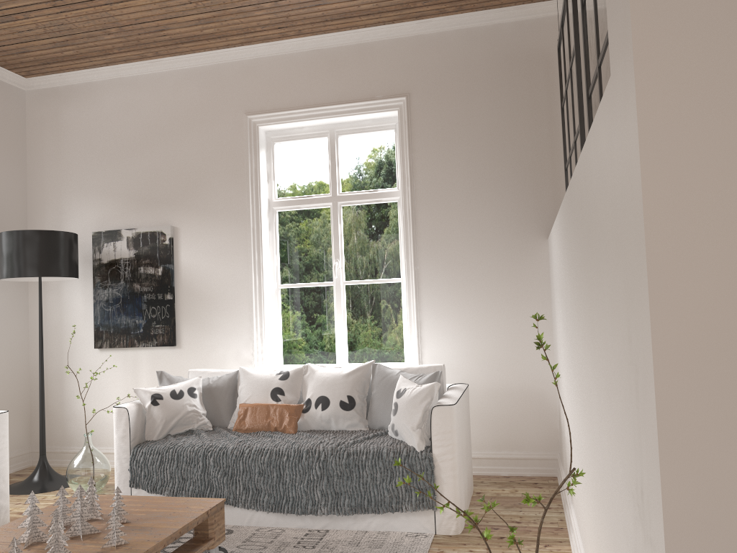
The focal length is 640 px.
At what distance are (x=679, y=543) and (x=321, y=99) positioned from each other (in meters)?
4.13

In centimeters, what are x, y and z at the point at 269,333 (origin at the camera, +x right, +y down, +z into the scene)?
(-74, 42, 474)

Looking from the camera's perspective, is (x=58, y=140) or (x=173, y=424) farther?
(x=58, y=140)

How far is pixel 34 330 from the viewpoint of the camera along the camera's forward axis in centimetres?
510

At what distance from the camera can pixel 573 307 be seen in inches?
92.6

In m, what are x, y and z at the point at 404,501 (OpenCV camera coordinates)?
(0.18, 1.11, 3.16)

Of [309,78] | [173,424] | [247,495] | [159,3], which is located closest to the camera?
[247,495]

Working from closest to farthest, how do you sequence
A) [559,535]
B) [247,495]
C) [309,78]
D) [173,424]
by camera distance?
[559,535] → [247,495] → [173,424] → [309,78]

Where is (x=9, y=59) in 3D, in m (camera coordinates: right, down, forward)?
(-2.67, -1.61, 4.75)

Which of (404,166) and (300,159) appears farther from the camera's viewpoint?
(300,159)

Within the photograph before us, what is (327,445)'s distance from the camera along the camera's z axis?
10.9ft

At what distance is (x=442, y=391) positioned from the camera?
3787mm

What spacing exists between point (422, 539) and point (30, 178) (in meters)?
4.19

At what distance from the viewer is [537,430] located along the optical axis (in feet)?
13.7

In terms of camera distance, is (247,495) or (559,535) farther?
(247,495)

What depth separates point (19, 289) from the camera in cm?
504

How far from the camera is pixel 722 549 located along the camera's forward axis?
2.93 feet

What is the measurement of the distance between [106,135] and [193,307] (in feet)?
5.10

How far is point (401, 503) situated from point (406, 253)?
1811 mm

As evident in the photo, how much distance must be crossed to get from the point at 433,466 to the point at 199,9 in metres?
3.15

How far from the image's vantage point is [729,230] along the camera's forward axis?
907 mm

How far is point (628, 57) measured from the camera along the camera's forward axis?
0.98m

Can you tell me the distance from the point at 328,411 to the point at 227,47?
279 centimetres
